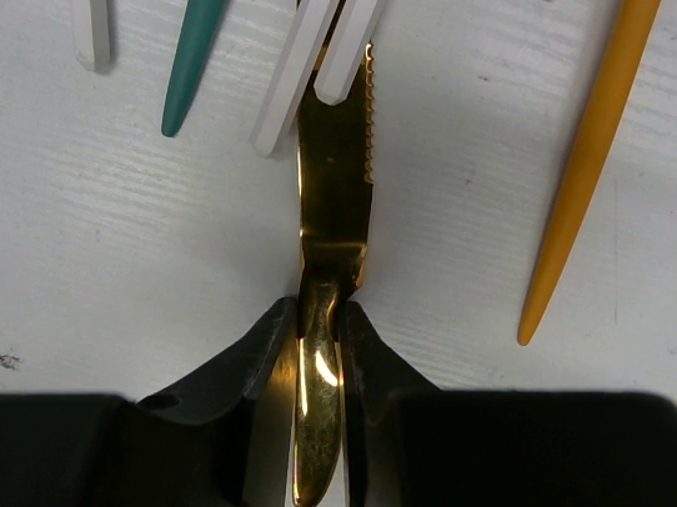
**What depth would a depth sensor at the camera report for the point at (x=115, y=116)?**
12.1 centimetres.

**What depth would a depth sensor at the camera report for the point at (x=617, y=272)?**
14.3 centimetres.

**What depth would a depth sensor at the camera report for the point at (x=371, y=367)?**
9.1 centimetres.

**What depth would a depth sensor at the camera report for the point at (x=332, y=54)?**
11.2 centimetres.

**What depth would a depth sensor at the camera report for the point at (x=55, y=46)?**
11.3 centimetres.

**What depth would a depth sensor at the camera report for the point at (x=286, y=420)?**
11.9 centimetres.

